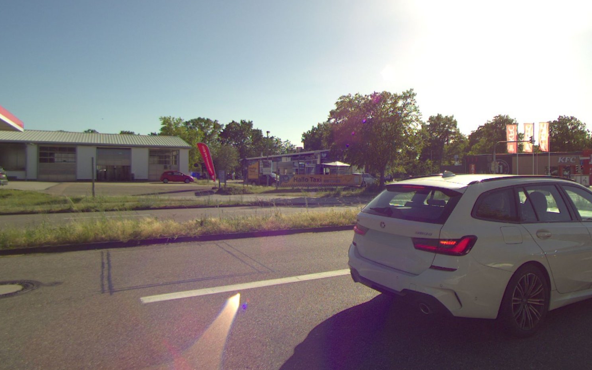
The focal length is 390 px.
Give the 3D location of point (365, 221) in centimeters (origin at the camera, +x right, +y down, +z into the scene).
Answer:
(72, 36, 403)

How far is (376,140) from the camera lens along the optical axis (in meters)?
34.2

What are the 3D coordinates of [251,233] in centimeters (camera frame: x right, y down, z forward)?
(-96, 104, 895)

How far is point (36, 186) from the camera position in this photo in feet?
95.6

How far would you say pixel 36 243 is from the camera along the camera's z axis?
733 centimetres

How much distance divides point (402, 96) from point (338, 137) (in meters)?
7.52

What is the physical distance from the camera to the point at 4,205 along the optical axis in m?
18.1

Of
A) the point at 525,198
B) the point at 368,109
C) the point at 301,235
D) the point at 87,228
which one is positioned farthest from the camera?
the point at 368,109

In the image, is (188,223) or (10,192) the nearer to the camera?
(188,223)

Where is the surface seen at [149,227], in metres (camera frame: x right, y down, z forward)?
(-3.00, 0.84, 8.42)

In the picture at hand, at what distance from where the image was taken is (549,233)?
146 inches

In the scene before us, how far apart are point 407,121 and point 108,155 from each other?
39.4 meters

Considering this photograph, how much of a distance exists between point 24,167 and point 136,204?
3737 centimetres

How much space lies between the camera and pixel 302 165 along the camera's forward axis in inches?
1652

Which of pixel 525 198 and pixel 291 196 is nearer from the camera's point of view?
pixel 525 198

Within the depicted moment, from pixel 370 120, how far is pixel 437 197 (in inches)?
1225

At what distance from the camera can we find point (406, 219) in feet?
11.5

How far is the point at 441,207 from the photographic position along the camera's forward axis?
3.46m

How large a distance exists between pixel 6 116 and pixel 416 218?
40.4m

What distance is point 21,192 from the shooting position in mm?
25610

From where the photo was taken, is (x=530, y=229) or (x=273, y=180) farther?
(x=273, y=180)

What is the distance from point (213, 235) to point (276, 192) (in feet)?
69.5

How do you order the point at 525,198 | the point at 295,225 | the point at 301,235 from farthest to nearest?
the point at 295,225 → the point at 301,235 → the point at 525,198
